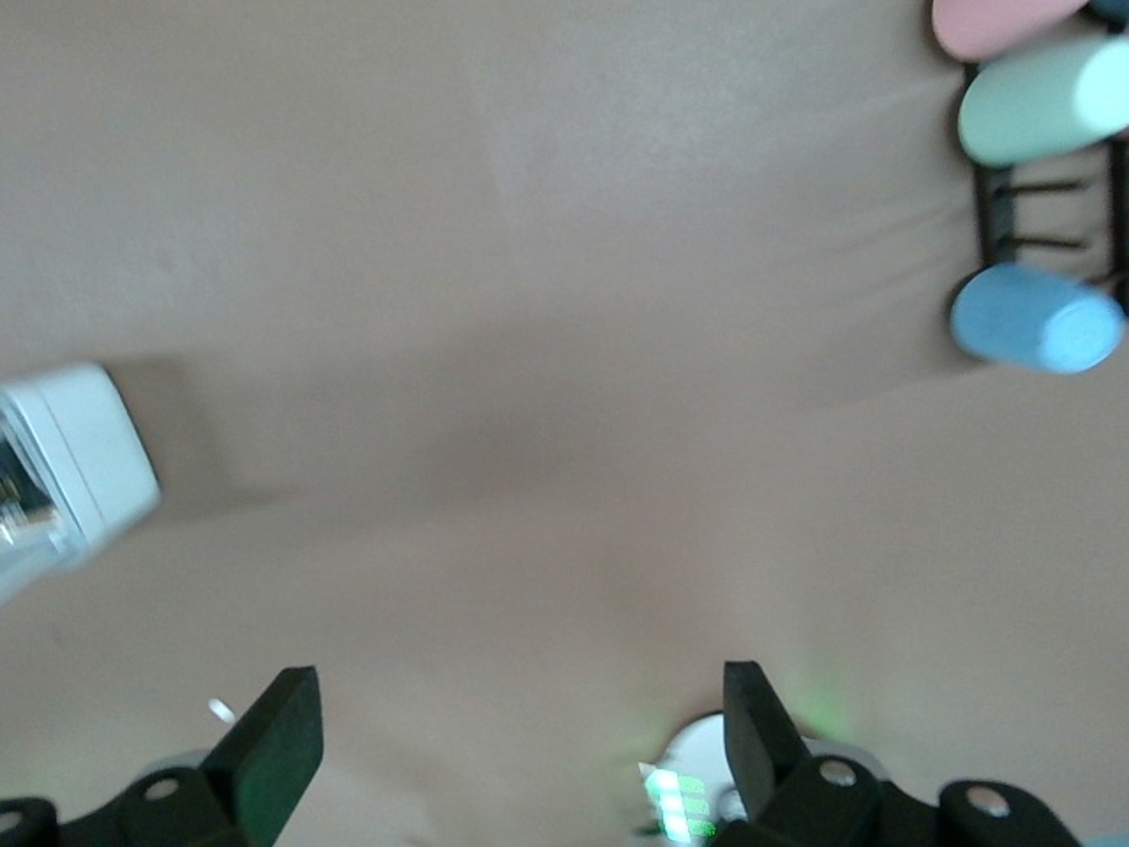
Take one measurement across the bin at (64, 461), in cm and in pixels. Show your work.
Real span ≈ 17.3 cm
Edges: (80, 366), (80, 562)
Span in pixels = 562 - 366 = 196 px
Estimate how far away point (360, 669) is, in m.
0.73
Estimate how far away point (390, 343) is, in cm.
62.2
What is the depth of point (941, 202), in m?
0.57
